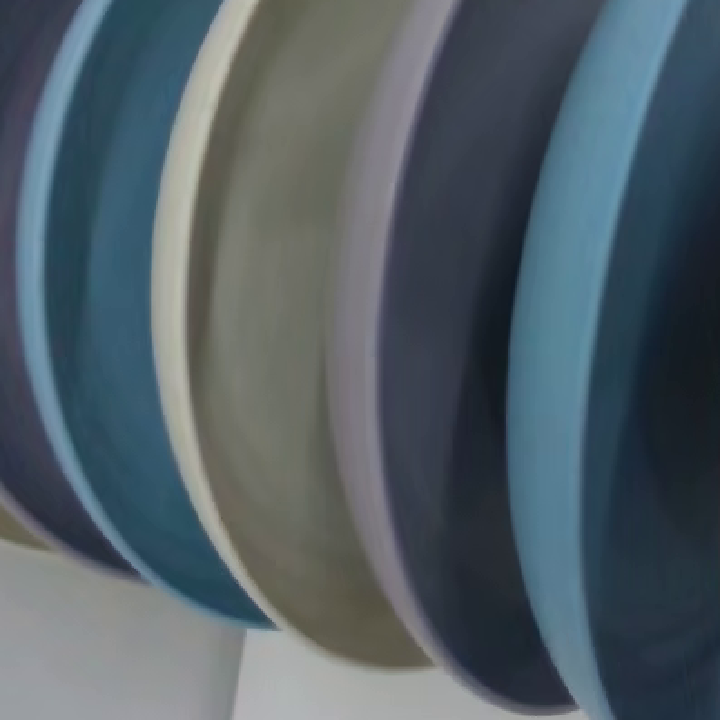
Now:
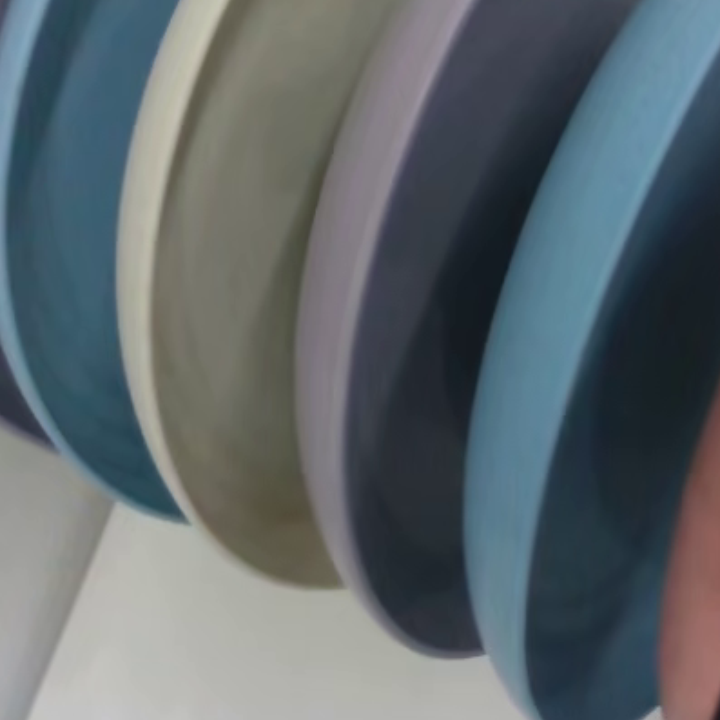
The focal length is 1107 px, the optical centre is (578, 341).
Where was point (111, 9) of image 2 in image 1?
[114, 172]
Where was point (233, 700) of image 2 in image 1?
out of view
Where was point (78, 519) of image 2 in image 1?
[210, 625]
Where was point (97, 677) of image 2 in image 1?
out of view
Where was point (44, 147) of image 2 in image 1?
[80, 313]
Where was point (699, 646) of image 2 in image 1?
out of view
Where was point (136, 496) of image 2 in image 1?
[235, 610]
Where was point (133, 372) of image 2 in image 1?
[197, 506]
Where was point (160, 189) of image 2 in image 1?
[182, 336]
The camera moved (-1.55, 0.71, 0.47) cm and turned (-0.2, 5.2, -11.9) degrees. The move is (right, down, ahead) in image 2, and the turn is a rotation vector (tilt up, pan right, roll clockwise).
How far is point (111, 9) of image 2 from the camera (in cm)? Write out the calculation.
In image 1: (114, 172)
Lens distortion: small
With the camera's turn undone = (114, 172) rotated by (0.2, -5.2, 11.9) degrees = (39, 54)
Shift in x = 39 - 111 = -72 px
Pixels from centre = 39 - 578 = -539 px
Depth = (focal length * move right - pixels from centre * move ahead) / shift = (1107 * (-1.55) - (-539) * 0.47) / (-72) = (-1715.85 - (-253.33)) / (-72) = -1462.52 / (-72) = 20.3 cm
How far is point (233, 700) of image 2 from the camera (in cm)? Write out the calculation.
In image 1: out of view, so can't triangulate
Depth ≈ 37.0 cm
